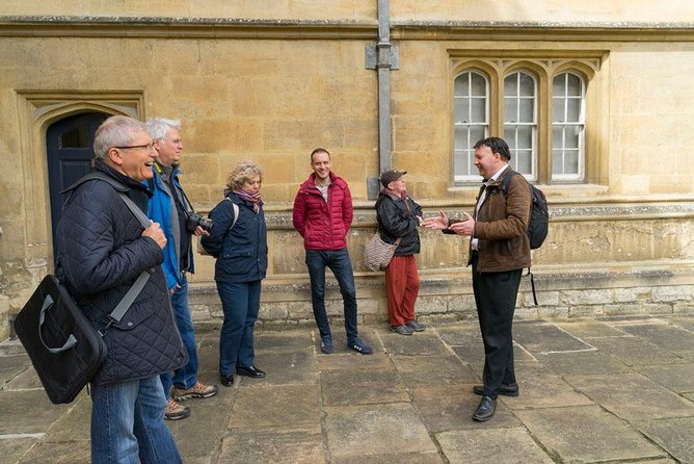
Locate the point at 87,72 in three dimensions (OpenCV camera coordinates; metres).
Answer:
(-2.97, -1.82, 5.95)

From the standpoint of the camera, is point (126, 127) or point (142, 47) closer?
point (126, 127)

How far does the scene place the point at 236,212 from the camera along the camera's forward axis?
4.30 meters

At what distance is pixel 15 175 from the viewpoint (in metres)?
5.91

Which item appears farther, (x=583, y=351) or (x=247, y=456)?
(x=583, y=351)

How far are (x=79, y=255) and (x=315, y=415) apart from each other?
7.49ft

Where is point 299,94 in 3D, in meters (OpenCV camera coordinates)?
(-0.57, -1.65, 6.22)

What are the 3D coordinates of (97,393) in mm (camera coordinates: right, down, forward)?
(-1112, 719, 2312)

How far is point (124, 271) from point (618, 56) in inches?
264

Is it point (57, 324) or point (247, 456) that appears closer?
point (57, 324)

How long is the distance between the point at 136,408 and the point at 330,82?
461 cm

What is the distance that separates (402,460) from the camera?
10.5ft

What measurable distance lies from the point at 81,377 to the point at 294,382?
8.33ft

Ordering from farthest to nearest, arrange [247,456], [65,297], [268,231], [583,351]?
1. [268,231]
2. [583,351]
3. [247,456]
4. [65,297]

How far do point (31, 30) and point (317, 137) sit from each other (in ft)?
11.1

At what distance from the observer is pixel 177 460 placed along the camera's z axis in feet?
8.82

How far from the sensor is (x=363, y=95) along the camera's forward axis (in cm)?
629

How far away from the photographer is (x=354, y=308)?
541cm

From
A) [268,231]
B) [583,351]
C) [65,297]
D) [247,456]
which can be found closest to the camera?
[65,297]

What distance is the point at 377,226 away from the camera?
638 centimetres

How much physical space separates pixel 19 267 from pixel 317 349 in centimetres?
363

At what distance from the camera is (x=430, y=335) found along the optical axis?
5902mm

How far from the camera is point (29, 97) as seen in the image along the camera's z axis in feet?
19.5
